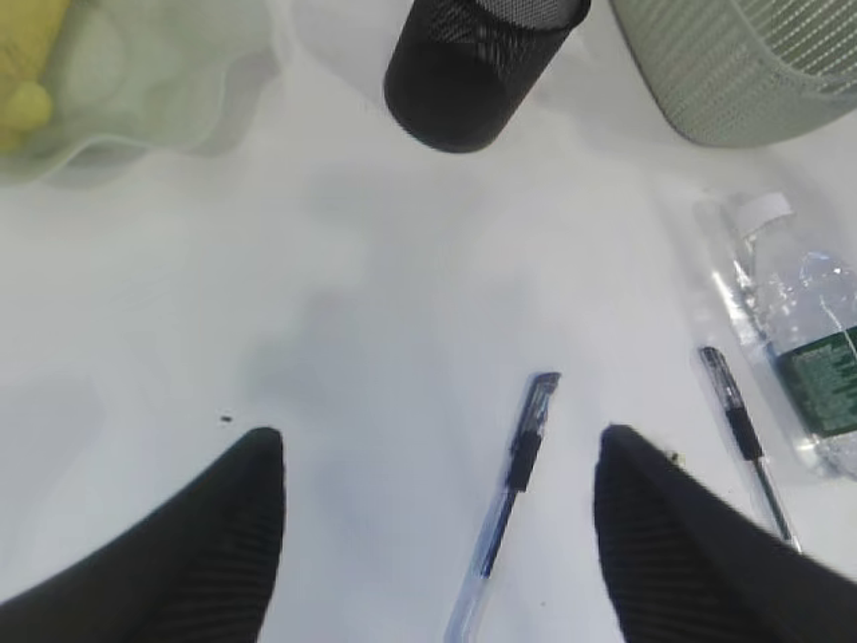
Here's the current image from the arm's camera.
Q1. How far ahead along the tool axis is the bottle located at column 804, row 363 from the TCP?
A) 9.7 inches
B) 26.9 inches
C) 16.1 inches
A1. A

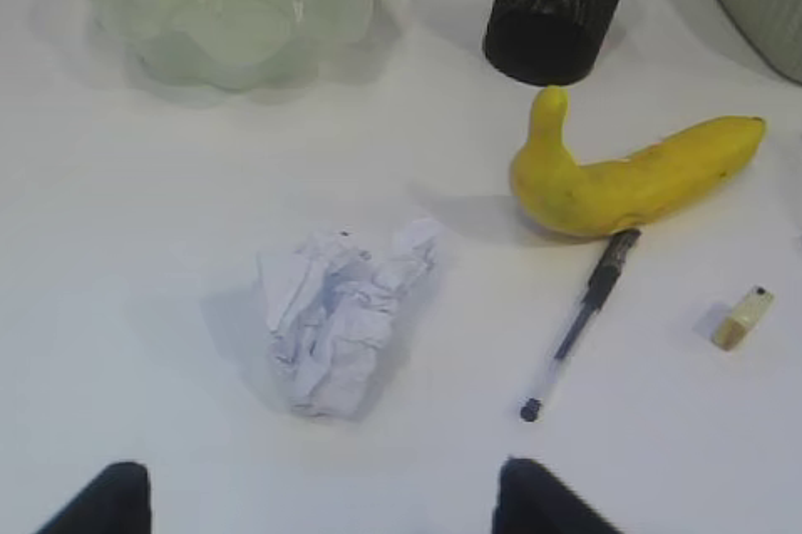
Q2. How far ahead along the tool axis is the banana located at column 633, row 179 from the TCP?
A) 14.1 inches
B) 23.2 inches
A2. A

